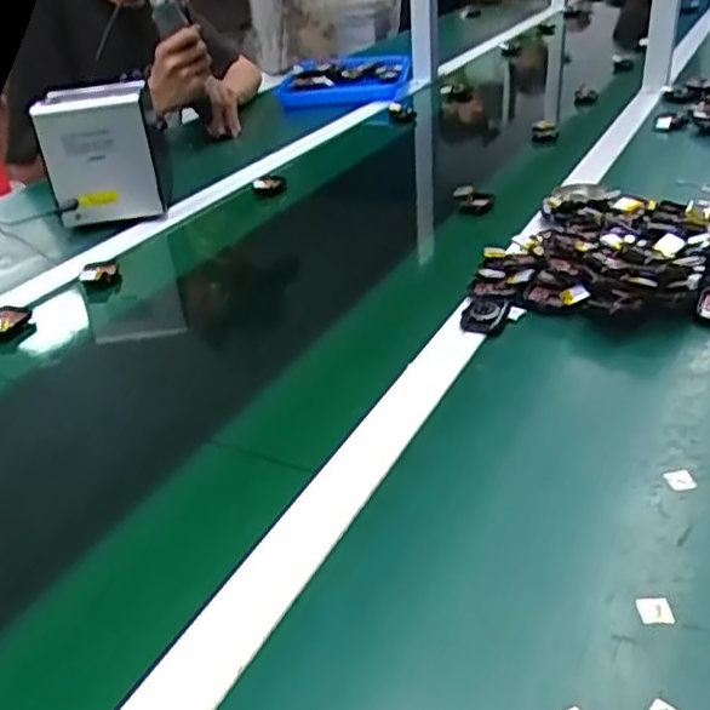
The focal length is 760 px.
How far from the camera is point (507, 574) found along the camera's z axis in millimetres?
429

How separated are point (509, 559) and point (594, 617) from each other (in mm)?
57

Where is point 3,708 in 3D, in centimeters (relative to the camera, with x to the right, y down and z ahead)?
(-26.2, 26.3, 56.3)

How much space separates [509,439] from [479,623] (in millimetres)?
157

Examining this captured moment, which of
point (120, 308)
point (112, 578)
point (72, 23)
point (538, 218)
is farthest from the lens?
point (72, 23)

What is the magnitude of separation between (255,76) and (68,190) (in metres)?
0.71

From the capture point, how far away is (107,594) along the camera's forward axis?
0.60 meters

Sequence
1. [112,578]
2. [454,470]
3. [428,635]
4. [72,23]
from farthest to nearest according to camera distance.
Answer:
[72,23]
[112,578]
[454,470]
[428,635]

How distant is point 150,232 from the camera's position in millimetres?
956

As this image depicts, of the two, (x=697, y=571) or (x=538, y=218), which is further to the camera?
(x=538, y=218)

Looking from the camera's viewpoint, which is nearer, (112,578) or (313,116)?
(112,578)

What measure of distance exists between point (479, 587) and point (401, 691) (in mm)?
78

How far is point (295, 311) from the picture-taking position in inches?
61.62

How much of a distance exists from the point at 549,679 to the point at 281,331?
1.21 meters

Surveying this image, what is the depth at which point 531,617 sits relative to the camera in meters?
0.41

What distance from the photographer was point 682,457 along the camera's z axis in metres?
0.49

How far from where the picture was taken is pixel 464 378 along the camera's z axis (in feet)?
1.95

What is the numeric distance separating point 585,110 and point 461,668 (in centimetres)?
116.1

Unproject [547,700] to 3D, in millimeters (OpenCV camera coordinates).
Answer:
(90, 162, 354)

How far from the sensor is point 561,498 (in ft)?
1.56

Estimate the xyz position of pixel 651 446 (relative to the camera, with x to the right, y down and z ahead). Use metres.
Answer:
(0.199, 0.062, 0.509)

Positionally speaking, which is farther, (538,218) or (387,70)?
(387,70)

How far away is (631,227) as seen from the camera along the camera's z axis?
71.4 cm
